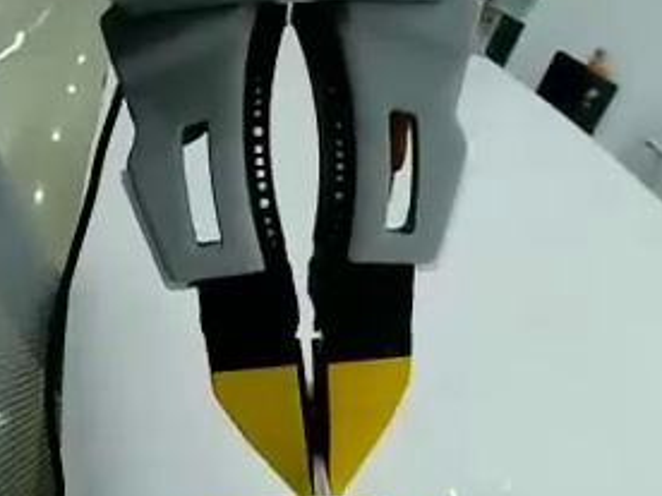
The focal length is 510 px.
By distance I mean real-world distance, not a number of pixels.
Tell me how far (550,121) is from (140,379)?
127.1 centimetres

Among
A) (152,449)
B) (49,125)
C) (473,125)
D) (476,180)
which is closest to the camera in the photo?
(152,449)

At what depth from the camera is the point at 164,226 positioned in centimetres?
11.5

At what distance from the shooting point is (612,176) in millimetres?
1053

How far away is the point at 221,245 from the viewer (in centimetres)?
11.6

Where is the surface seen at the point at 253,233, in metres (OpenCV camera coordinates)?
(-0.018, -0.003, 0.115)

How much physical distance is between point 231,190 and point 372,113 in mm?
36

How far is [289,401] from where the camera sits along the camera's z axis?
4.90 inches

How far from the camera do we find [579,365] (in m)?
0.400

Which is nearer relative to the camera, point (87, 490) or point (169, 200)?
point (169, 200)

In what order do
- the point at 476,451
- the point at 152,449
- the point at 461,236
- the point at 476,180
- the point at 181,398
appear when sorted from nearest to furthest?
the point at 152,449 → the point at 181,398 → the point at 476,451 → the point at 461,236 → the point at 476,180

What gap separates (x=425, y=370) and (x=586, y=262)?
14.45 inches

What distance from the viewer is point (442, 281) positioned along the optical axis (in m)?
0.420

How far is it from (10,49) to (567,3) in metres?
2.851

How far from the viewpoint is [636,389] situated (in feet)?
1.332

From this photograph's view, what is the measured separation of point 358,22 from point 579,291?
0.499m

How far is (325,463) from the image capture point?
13.1cm

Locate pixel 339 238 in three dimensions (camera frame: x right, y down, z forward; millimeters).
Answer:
(2, -2, 118)

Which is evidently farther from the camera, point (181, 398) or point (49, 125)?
point (49, 125)

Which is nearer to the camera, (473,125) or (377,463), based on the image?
(377,463)

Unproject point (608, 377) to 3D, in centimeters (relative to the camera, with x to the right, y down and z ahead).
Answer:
(25.3, 11.7, 40.3)

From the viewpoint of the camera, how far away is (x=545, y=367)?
0.381m

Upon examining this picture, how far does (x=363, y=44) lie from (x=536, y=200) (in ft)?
2.108
